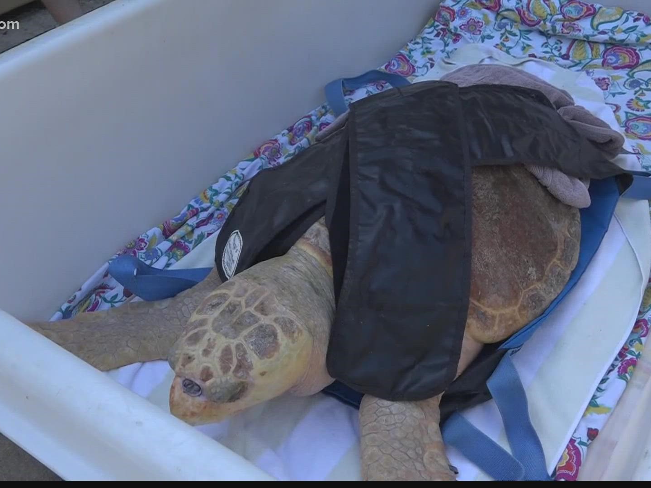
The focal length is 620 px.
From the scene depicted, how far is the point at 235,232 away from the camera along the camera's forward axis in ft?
2.67

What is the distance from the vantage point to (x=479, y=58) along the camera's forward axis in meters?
1.45

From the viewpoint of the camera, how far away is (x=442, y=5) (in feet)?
5.11

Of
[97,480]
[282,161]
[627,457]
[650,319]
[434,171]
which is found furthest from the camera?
[282,161]

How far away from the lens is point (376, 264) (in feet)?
2.24

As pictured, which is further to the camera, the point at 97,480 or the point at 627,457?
the point at 627,457

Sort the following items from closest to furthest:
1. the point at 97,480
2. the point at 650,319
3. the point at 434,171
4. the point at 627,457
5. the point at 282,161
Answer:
the point at 97,480, the point at 627,457, the point at 434,171, the point at 650,319, the point at 282,161

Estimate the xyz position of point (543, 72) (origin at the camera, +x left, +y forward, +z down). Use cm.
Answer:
(-48, 140, -38)

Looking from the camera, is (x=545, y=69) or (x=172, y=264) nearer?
(x=172, y=264)

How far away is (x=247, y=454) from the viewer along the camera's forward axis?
0.75 metres

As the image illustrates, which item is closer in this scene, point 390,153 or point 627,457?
point 627,457

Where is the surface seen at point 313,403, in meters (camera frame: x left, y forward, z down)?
(0.02, 0.81, 0.21)

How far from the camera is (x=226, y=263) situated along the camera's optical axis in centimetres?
82

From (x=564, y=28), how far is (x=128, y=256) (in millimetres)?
1150

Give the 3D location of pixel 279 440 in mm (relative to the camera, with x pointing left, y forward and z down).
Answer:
(58, 769, 246)

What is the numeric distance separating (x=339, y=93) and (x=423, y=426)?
82cm

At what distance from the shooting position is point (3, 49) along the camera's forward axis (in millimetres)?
1746

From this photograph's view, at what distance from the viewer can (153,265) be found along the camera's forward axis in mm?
1031

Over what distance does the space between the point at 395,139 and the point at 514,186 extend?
0.19 m

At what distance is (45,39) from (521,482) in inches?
32.3

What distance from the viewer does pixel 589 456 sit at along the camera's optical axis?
0.80 meters

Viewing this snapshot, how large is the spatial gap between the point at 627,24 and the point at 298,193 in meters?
1.08

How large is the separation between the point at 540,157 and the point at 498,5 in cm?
87
